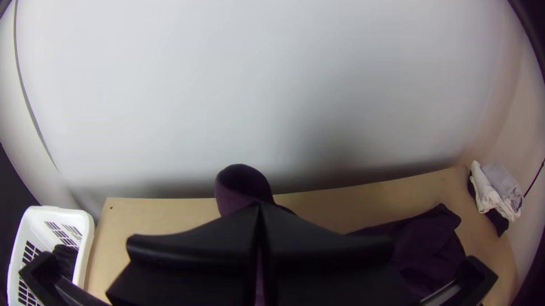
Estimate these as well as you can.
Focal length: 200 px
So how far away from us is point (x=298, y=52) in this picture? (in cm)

30.2 cm.

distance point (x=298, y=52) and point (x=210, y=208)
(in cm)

31.5 cm.

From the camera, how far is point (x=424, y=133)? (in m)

0.450 m.

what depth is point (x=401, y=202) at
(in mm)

347 mm.

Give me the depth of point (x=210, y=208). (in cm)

33.0 cm.

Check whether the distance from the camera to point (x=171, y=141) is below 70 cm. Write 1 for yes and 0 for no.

1

